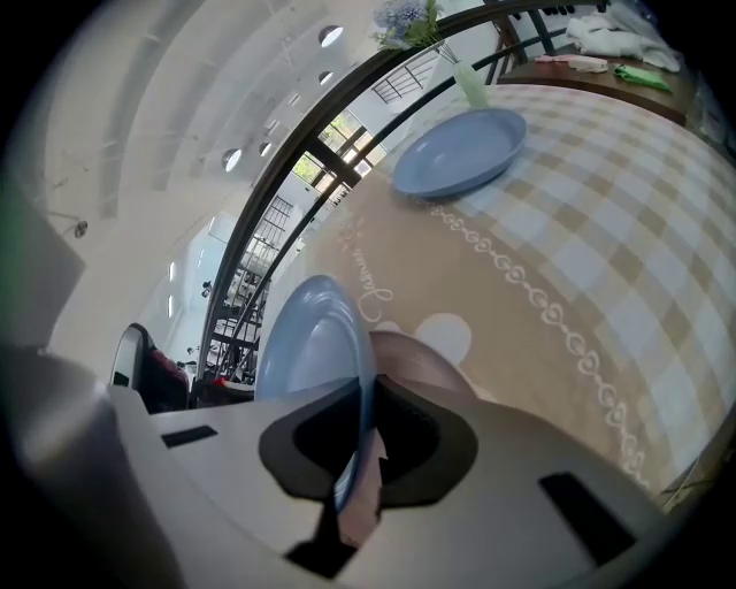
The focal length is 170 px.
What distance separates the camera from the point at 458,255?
0.193 m

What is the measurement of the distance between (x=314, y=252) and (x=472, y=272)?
18.38 inches

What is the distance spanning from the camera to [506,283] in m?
0.145

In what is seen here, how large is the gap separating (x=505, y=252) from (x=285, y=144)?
69.9 cm

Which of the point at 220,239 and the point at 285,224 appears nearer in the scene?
the point at 220,239

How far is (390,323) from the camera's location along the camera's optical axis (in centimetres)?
22.7

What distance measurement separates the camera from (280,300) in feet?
1.990

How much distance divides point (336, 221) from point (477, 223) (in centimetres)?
41.5

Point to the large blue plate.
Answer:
(305, 344)

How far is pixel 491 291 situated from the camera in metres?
0.153

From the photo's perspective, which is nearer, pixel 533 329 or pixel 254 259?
pixel 533 329

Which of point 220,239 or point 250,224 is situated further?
point 220,239

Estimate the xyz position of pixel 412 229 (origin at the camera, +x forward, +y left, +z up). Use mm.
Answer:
(264, -65, 102)

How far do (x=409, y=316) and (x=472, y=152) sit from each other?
0.305m

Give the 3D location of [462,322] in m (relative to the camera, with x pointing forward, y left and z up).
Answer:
(0.163, -0.092, -0.029)

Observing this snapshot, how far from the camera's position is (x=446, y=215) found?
0.226 metres

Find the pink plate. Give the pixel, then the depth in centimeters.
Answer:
(422, 354), 17.8 centimeters

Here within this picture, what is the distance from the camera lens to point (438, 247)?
8.54 inches

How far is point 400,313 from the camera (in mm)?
221
